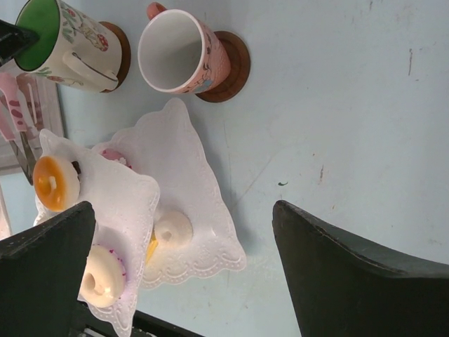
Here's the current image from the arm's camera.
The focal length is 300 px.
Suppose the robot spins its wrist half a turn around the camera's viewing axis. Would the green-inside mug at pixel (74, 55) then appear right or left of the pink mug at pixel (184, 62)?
right
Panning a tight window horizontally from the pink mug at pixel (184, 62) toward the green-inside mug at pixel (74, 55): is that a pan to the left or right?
left
